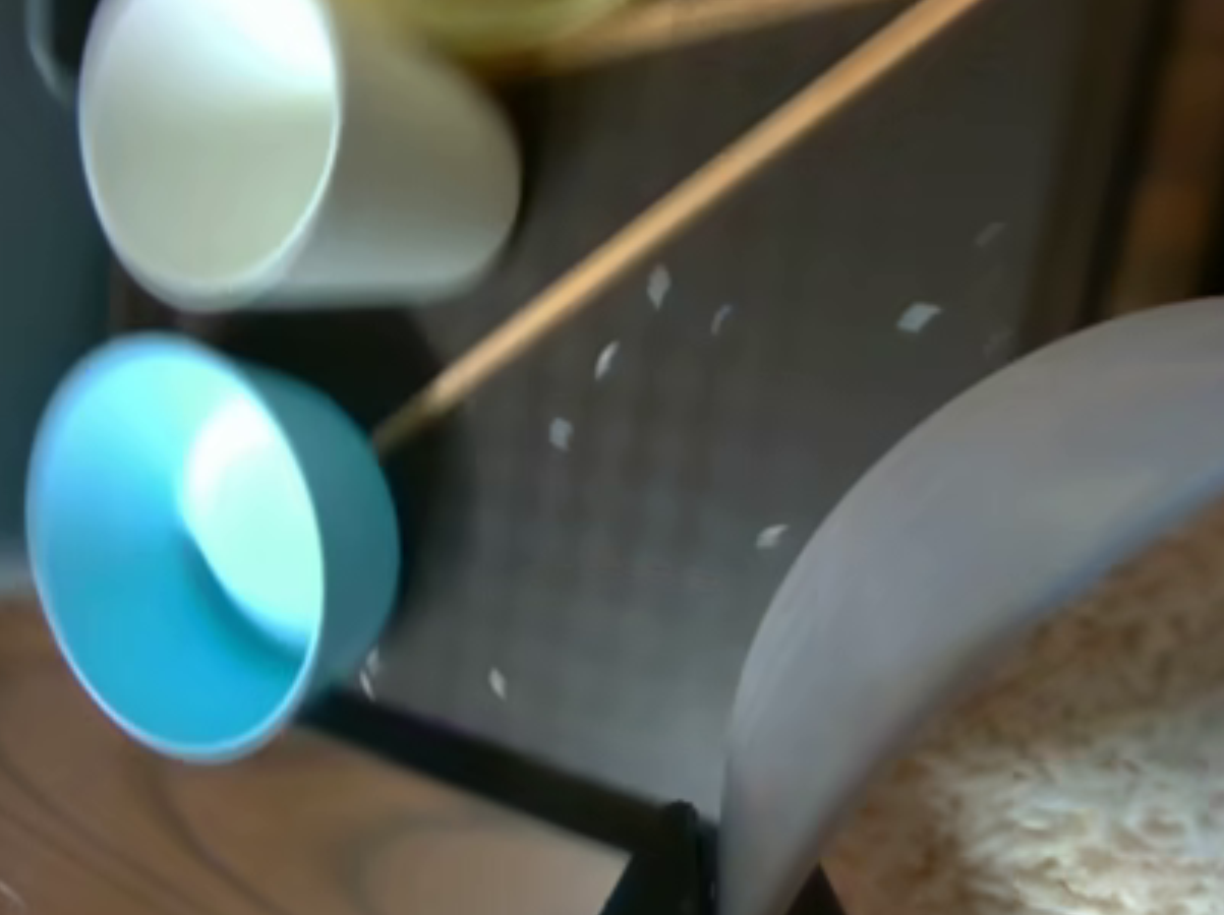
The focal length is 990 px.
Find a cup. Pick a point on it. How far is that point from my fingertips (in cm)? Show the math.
Where the fingertips would meet: at (709, 887), depth ≈ 9.5 cm
Cup: at (297, 150), depth ≈ 24.6 cm
Ahead = object depth − fingertip depth = 24.6 − 9.5 = 15.1 cm
Right of the fingertips ≈ -10.3 cm
Down from the fingertips ≈ -12.8 cm
Straight-line distance = √(ahead² + right² + down²) = √(15.1² + (-10.3)² + (-12.8)²) = 22.3 cm
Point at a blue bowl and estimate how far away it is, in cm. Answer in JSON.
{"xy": [215, 544], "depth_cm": 33.6}
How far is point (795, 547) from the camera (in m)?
0.26
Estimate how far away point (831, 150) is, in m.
0.24
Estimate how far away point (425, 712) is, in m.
0.31
